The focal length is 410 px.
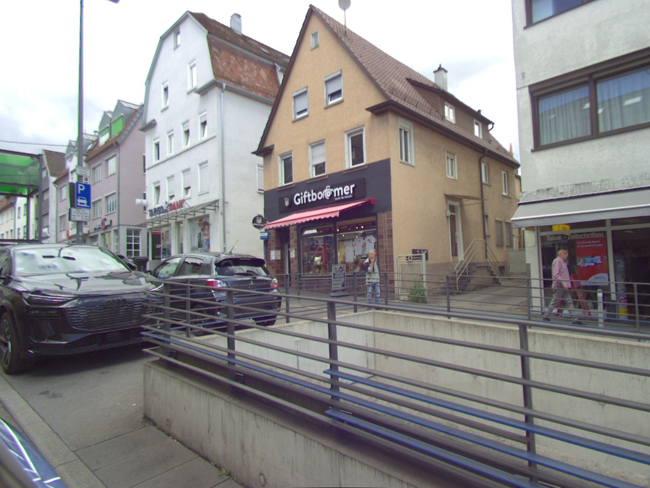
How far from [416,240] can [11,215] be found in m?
68.2

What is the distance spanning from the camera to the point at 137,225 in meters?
27.8

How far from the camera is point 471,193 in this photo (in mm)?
18811

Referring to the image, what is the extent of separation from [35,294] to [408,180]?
12172mm

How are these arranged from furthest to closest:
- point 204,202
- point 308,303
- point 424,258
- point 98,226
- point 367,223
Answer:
point 98,226
point 204,202
point 367,223
point 424,258
point 308,303

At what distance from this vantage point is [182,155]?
24989 mm

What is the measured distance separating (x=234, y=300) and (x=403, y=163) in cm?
957

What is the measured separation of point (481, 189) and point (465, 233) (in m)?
3.05

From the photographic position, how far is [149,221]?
2731 cm

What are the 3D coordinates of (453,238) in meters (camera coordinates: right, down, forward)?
(5.66, -0.25, 17.53)

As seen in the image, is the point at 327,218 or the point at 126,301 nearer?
the point at 126,301

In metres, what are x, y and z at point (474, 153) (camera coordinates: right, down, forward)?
(7.30, -4.25, 19.42)

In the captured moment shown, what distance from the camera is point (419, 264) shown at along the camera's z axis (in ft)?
49.3

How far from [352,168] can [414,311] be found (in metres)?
6.42

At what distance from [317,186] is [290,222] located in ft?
8.20

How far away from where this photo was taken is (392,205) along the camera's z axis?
45.9 feet

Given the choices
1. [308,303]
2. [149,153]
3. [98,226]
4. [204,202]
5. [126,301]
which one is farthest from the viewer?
[98,226]

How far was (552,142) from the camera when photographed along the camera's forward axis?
10892 millimetres

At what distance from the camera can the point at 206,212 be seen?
22772 mm

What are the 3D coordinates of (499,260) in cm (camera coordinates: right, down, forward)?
(900, 85, 2055)

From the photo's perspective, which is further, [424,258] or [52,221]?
[52,221]

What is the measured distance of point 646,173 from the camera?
8.40 meters
